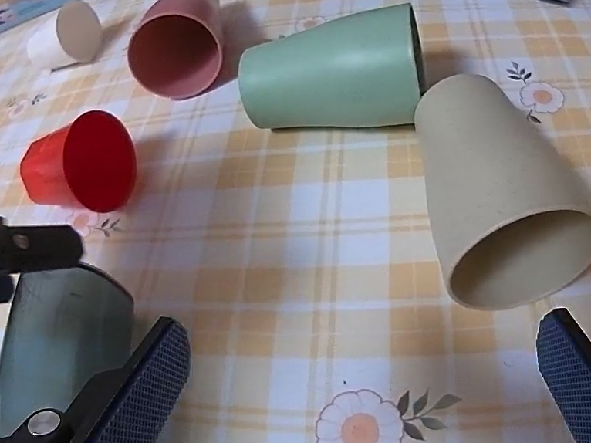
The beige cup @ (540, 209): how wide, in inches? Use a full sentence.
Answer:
The beige cup @ (540, 209) measures 2.5 in across.
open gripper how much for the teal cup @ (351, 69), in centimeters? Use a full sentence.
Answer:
The width of the teal cup @ (351, 69) is 6.1 cm.
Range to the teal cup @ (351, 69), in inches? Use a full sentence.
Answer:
Measured from the camera, the teal cup @ (351, 69) is 9.9 in away.
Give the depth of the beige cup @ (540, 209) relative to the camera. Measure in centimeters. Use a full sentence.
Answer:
Seen from the camera, the beige cup @ (540, 209) lies at a depth of 16.5 cm.
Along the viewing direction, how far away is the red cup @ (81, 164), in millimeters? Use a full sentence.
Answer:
Measured from the camera, the red cup @ (81, 164) is 259 mm away.
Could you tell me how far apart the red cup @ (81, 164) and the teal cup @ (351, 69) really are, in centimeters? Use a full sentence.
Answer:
The 3D distance between the red cup @ (81, 164) and the teal cup @ (351, 69) comes to 17.4 cm.
